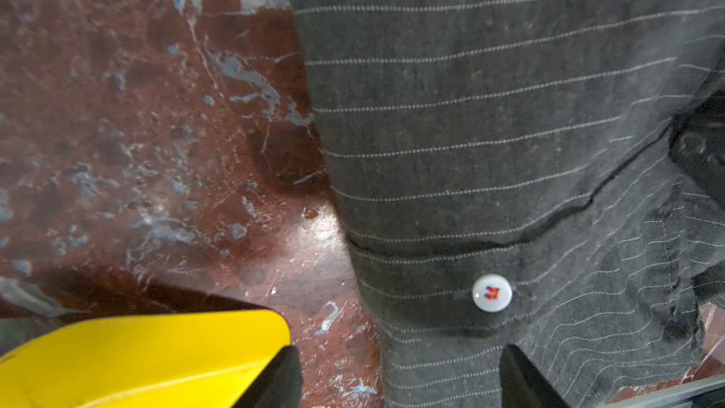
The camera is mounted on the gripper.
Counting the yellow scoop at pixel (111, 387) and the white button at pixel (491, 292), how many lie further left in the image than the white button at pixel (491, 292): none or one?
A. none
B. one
B. one
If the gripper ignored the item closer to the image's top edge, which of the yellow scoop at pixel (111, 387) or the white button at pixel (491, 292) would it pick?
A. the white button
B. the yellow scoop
B. the yellow scoop
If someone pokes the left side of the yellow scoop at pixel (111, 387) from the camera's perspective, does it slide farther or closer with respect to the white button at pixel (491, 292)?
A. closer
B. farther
A. closer
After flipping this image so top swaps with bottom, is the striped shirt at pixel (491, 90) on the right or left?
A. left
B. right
B. right
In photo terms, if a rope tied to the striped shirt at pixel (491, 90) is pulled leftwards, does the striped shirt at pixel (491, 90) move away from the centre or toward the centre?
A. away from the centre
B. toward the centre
B. toward the centre
